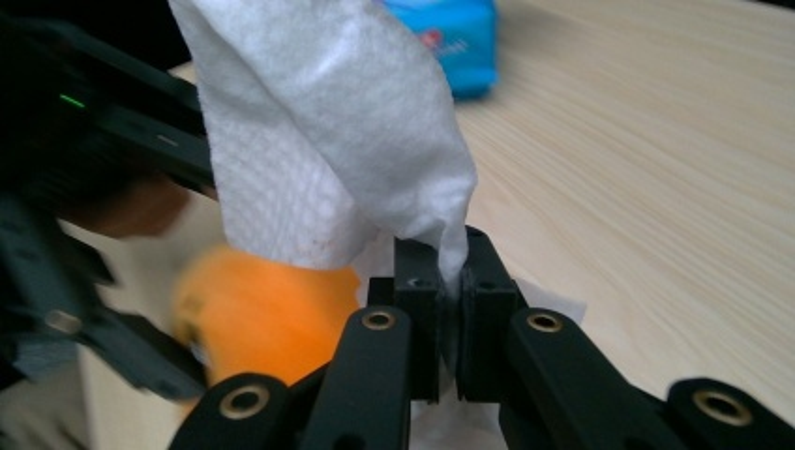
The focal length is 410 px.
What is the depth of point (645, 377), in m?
0.184
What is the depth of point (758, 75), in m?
0.307
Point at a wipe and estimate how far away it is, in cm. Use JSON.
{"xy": [344, 165], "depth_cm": 8.2}
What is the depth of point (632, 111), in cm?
30.0
